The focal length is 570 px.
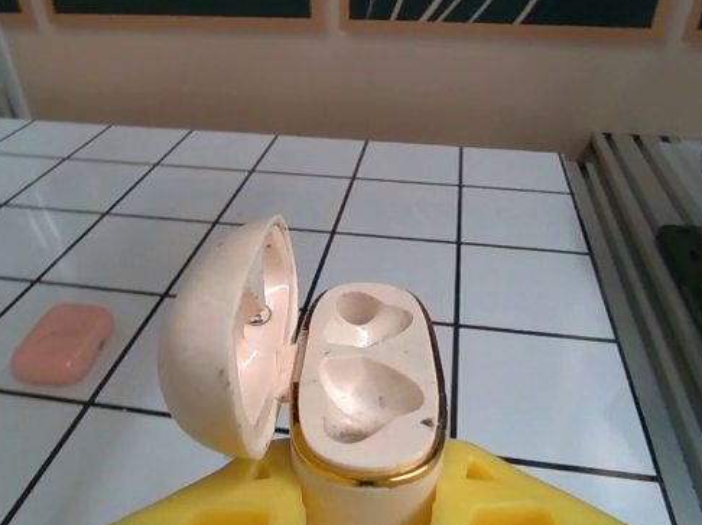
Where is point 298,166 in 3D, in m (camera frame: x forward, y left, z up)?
(0.566, 0.052, 0.095)

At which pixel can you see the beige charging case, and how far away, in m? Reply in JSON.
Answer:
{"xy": [367, 413], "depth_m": 0.084}

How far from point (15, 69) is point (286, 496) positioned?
813 millimetres

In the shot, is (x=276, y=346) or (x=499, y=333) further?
(x=499, y=333)

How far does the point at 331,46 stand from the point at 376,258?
315mm

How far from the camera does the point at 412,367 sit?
88mm

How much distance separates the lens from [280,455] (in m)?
0.081

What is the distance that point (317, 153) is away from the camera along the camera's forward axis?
0.593 m

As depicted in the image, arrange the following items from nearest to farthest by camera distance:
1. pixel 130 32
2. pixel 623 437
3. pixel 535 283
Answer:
pixel 623 437 < pixel 535 283 < pixel 130 32

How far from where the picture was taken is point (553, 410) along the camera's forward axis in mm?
309

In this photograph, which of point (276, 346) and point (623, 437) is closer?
point (276, 346)

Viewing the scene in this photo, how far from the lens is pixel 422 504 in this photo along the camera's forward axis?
74mm

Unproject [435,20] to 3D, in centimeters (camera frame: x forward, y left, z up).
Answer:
(60.4, -8.9, 25.5)

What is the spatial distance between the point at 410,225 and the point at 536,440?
0.222 metres

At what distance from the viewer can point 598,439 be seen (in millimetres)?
294

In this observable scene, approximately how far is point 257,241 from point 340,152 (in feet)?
1.699

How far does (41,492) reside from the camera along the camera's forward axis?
0.883 feet

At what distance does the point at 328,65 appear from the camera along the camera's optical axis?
64.6 cm
